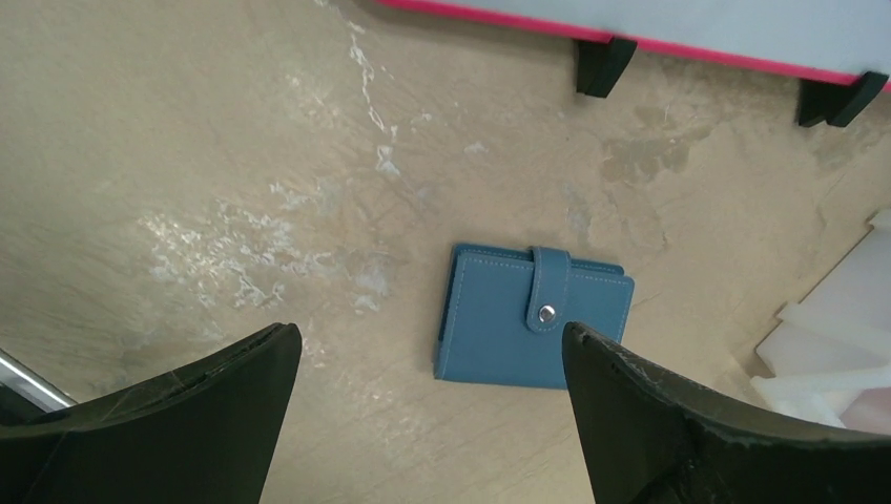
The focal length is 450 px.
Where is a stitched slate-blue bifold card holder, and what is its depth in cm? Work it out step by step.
Location: (521, 291)
Edge pixels: (525, 386), (545, 247)
Apparent size = √((545 − 525)² + (386 − 247)²) = 140 px
Actual size ≈ 7.9 cm
Distance from the camera = focal length × actual size / apparent size = 450 × 7.9 / 140 = 25.4 cm
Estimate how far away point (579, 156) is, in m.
0.255
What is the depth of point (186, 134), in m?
0.213
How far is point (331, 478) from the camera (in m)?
0.262
